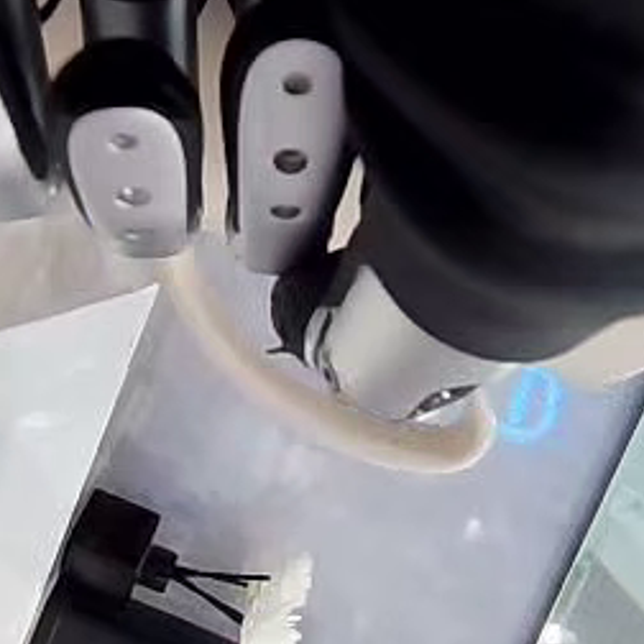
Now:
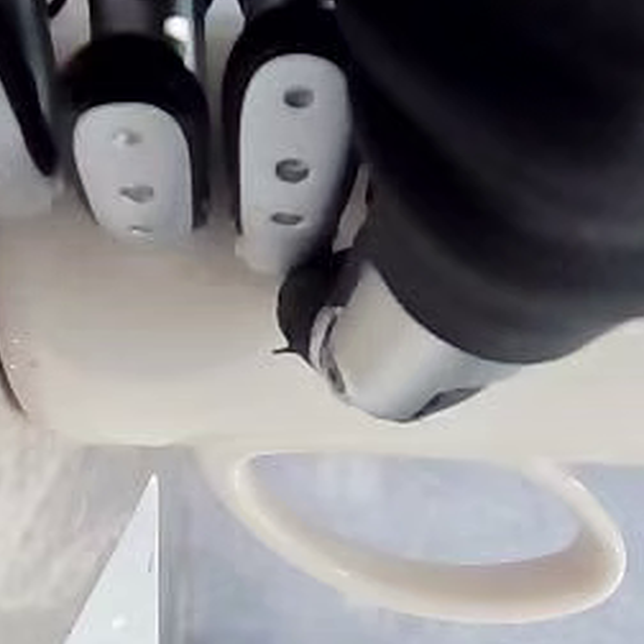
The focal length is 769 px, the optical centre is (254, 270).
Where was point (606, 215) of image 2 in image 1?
on the gripper
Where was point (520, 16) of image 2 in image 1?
on the gripper
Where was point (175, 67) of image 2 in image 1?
on the gripper
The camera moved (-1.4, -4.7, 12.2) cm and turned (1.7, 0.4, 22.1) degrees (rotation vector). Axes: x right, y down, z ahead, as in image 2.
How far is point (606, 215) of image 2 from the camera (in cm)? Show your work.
Same point in image 1: it moves with the camera, so can't triangulate
Estimated depth: about 6.0 cm
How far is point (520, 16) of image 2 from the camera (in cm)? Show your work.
Same point in image 1: it moves with the camera, so can't triangulate
Estimated depth: about 5.4 cm
